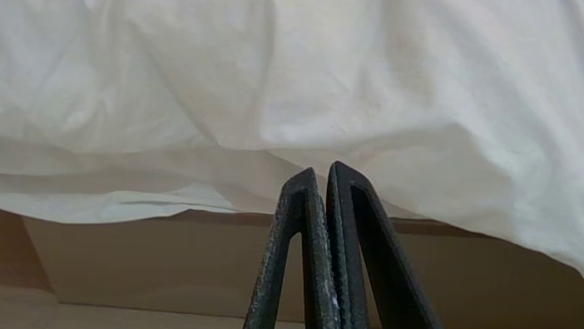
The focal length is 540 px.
> Find the depth of the overhanging duvet near (275, 35). Use cm. Just the number.
51.6
> Find the depth of the point at (355, 109). Use cm. Just the number.
49.7
> Find the depth of the point at (126, 67). Use cm. Just the number.
55.8
> Find the depth of the point at (581, 42). Use cm. Just the number.
49.4
> Find the depth of the point at (12, 22). Use cm. Just the number.
55.9
> Find the depth of the point at (550, 222). Use cm. Just the number.
43.6
> What's the z-distance of the point at (127, 156) from the camera, in cm? Just the number.
63.6
